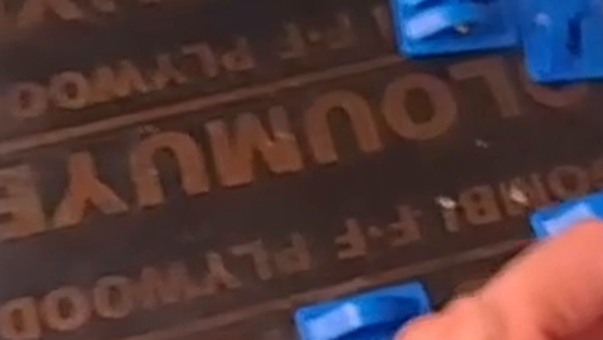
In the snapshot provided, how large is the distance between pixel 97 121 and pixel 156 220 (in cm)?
4.6

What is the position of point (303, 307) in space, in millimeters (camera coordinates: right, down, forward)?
(1, 46, 423)

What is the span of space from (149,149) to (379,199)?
0.276 ft

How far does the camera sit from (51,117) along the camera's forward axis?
45.5 centimetres

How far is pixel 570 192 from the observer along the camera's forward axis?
447 millimetres

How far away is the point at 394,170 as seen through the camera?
450 mm

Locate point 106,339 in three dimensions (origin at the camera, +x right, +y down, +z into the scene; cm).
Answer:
(-6.5, 5.6, 42.0)

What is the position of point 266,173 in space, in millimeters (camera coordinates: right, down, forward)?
(-13, 1, 446)

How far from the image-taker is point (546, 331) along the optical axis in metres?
0.315

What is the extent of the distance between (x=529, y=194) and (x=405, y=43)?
74 mm

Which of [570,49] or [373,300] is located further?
[570,49]

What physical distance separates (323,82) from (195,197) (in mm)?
67

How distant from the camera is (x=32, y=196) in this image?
440 mm

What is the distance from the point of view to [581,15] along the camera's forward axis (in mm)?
464

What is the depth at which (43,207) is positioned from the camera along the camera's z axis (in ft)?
1.436

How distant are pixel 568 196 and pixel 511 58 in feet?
0.190

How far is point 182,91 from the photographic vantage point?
0.459 meters

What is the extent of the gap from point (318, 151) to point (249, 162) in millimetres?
25

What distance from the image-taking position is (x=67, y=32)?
18.37 inches
